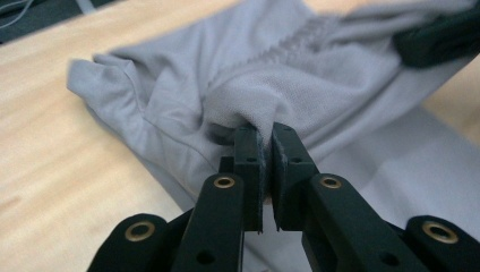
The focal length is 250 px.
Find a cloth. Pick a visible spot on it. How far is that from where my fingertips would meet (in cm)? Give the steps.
Where the fingertips would meet: pixel (261, 152), depth ~ 11.4 cm
Cloth: pixel (307, 66), depth ~ 15.4 cm
Forward = object depth - fingertip depth = 15.4 - 11.4 = 4.0 cm
Right of the fingertips ~ 3.3 cm
Down from the fingertips ~ -5.1 cm
Total distance = sqrt(forward**2 + right**2 + down**2) = sqrt(4.0**2 + 3.3**2 + (-5.1)**2) = 7.3 cm
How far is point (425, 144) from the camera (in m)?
0.183
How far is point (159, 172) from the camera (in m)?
0.179
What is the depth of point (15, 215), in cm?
16.7
